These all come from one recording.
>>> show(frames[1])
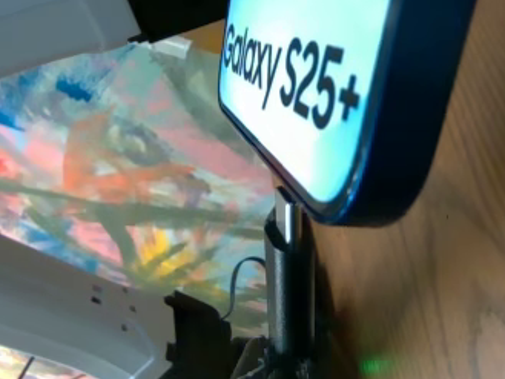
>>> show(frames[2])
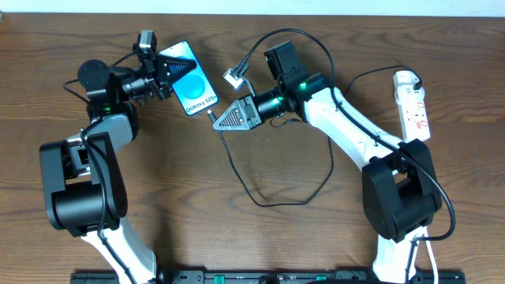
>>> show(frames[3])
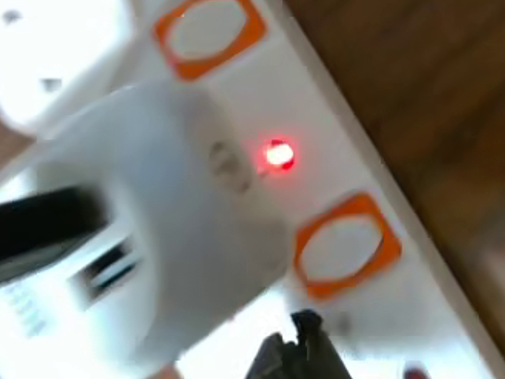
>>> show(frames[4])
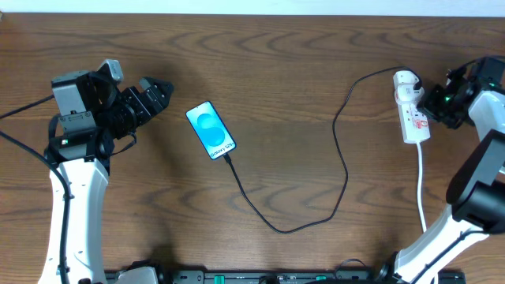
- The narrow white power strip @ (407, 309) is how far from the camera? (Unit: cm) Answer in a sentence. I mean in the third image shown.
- I'd estimate 10.6 cm.
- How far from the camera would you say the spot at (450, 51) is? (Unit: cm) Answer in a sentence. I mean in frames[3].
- I'd estimate 11.3 cm.
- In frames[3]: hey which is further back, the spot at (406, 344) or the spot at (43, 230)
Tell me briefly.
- The spot at (406, 344), I'd say.
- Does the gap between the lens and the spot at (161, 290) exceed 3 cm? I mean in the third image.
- Yes
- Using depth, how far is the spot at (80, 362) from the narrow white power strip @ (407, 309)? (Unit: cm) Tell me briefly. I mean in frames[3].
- roughly 6.7 cm
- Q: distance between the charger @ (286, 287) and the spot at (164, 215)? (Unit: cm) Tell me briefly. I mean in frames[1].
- 112.4 cm
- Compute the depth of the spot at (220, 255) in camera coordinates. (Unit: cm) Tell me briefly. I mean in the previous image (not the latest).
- Approximately 8.2 cm.
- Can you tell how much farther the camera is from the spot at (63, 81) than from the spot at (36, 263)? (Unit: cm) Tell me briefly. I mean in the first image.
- Close to 56.2 cm.
